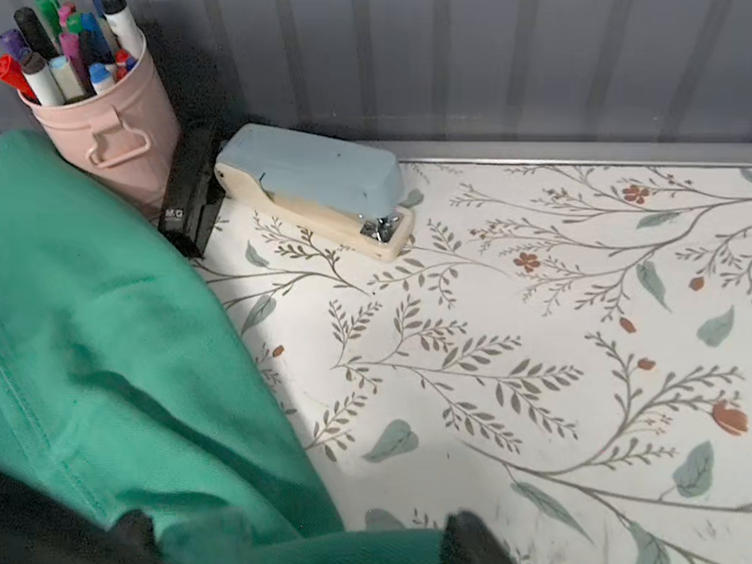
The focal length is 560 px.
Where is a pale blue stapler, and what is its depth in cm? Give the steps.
Position in the image: (315, 181)
Opposite edges: (303, 226), (335, 139)
Apparent size = sqrt((335 - 303)^2 + (226 - 139)^2) = 93 px
Actual size: about 6.7 cm
Depth = focal length * actual size / apparent size = 560 * 6.7 / 93 = 40.3 cm
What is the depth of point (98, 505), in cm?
30.1
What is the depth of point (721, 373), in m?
0.30
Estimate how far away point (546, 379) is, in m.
0.32
